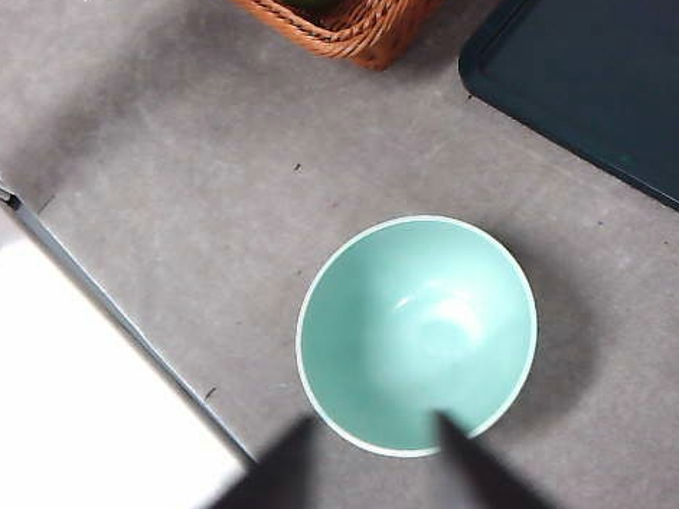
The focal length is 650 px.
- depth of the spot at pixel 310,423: 37 cm
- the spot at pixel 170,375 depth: 42 cm
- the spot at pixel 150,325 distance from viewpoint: 44 cm
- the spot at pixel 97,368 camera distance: 44 cm
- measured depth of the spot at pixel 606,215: 35 cm
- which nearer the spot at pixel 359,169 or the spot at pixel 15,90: The spot at pixel 359,169
